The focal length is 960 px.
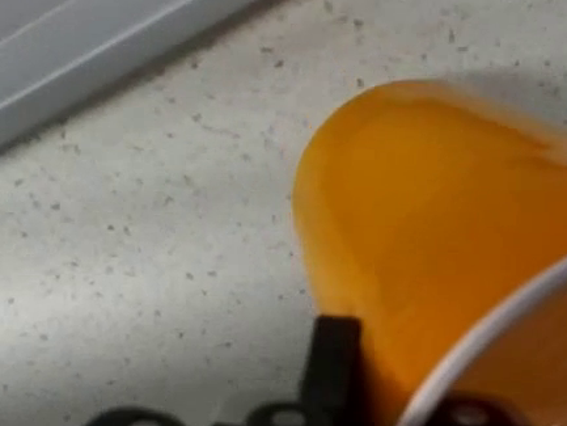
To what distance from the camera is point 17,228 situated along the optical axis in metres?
0.290

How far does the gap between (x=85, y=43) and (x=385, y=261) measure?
0.121m

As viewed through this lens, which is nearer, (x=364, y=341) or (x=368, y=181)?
(x=364, y=341)

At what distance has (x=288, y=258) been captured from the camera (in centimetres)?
31.0

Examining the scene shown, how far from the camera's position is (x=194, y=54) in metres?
0.271

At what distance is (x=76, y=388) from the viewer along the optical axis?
0.326 meters

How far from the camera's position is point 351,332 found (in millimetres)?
158

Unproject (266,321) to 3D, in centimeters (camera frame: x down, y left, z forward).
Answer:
(3.7, 0.6, 32.2)

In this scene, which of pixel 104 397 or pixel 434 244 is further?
pixel 104 397

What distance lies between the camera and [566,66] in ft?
0.951

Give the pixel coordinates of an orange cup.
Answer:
[440,195]

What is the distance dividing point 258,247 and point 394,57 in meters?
0.072

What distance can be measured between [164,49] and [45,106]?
3.6cm

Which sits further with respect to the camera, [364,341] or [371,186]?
[371,186]

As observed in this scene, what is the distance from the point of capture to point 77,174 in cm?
28.4

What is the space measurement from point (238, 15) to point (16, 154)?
0.251 feet

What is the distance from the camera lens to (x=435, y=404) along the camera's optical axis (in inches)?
5.21

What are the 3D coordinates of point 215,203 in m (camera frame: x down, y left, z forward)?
(-0.003, 0.021, 0.296)
